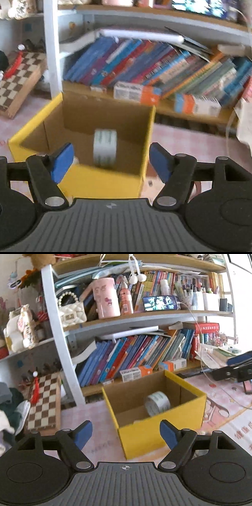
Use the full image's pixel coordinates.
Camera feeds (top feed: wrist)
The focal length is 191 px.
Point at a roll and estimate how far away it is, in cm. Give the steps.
Pixel: (105, 148)
Edges: (93, 148), (116, 149)
Span in the image = √((116 - 93)² + (149 - 148)²) = 23 px
Actual span ≈ 4.6 cm
Distance = focal length × actual span / span in the image = 191 × 4.6 / 23 = 38.2 cm
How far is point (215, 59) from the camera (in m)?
0.50
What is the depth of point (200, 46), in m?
0.53
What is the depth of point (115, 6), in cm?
46.6
